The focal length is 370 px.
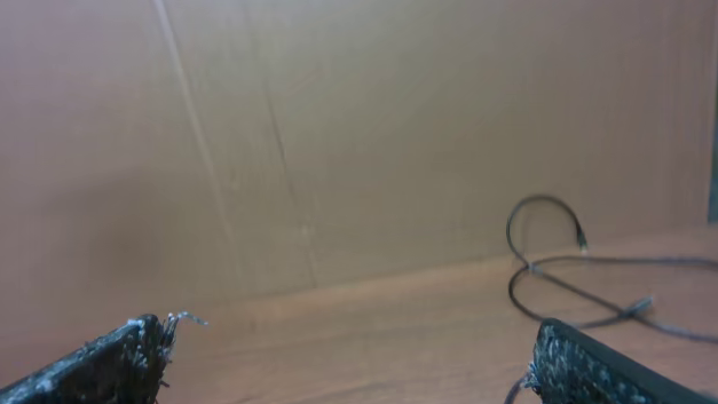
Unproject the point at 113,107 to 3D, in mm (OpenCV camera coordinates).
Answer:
(-424, -164, 633)

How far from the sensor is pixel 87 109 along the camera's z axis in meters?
0.639

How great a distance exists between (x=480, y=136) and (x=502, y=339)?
0.309 m

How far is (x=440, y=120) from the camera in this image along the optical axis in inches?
23.48

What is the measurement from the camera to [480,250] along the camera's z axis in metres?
0.648

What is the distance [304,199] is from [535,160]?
0.390 metres

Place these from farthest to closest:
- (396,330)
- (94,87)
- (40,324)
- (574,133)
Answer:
(40,324)
(94,87)
(574,133)
(396,330)

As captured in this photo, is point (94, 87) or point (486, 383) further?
point (94, 87)

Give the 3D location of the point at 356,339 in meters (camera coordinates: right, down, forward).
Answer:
(-0.003, 0.192, 0.519)

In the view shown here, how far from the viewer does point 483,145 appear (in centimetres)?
60.1

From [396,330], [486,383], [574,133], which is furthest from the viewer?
[574,133]

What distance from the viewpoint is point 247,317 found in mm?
646

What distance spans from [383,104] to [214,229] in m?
0.377

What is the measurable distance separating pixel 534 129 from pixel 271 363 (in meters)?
0.528

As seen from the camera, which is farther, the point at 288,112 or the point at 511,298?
the point at 288,112

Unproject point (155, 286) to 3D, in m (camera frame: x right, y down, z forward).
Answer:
(-0.400, 0.166, 0.722)

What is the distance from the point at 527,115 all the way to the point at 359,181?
28.8 cm

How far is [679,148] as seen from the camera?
0.578m

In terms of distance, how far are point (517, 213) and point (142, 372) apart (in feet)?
2.065

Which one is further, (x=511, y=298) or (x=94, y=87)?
(x=94, y=87)

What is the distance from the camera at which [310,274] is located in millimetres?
687

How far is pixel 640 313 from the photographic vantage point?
0.442m

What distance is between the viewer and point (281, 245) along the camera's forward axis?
677 mm
